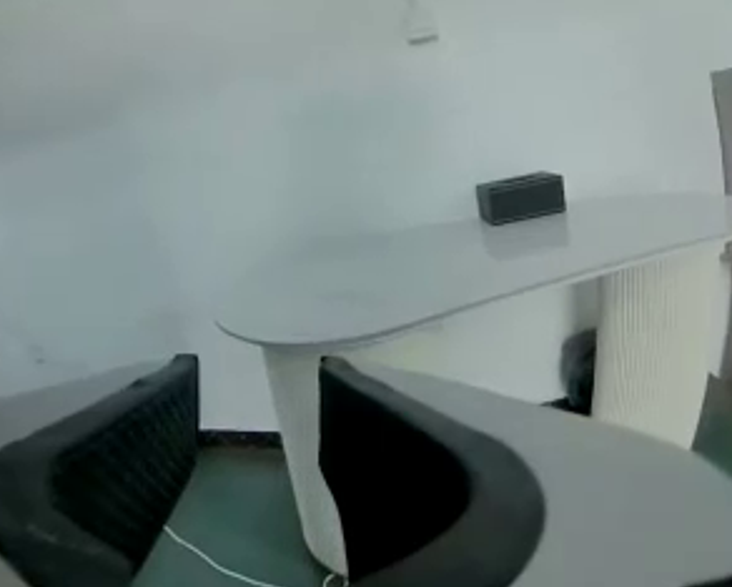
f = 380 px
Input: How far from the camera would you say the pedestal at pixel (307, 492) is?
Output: 91.9 cm.
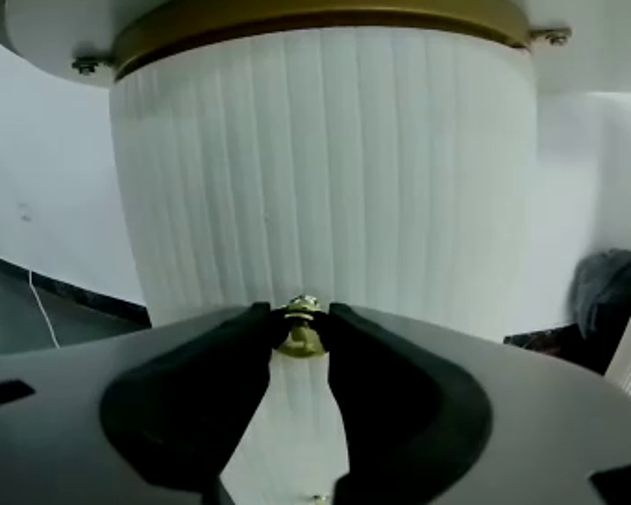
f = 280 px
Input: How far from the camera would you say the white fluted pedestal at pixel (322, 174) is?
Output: 10.3 cm.
